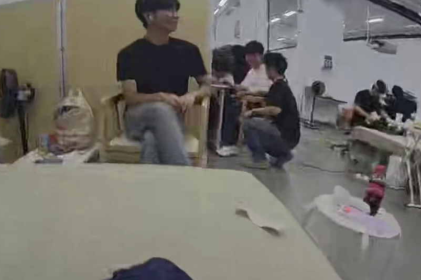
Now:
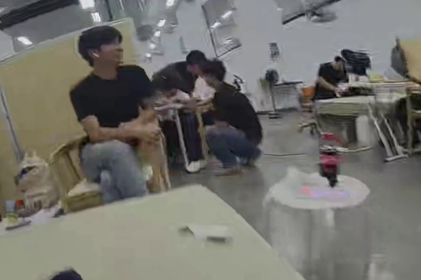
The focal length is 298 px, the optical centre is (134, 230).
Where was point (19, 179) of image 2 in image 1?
[58, 115]
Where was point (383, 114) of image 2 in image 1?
[418, 161]
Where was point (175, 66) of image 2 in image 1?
[231, 49]
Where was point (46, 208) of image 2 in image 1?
[79, 150]
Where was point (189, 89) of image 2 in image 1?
[239, 75]
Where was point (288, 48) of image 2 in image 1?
[341, 66]
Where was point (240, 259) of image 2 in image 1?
[293, 255]
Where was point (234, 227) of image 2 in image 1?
[288, 224]
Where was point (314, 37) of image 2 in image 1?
[369, 63]
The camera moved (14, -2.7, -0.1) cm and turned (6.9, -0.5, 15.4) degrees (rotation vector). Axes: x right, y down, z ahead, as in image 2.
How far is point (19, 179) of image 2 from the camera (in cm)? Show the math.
In image 1: (58, 115)
Lens distortion: too large to triangulate
Depth ~ 191.5 cm
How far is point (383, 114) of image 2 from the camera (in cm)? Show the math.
In image 1: (418, 161)
Lens distortion: too large to triangulate
Depth ~ 215.3 cm
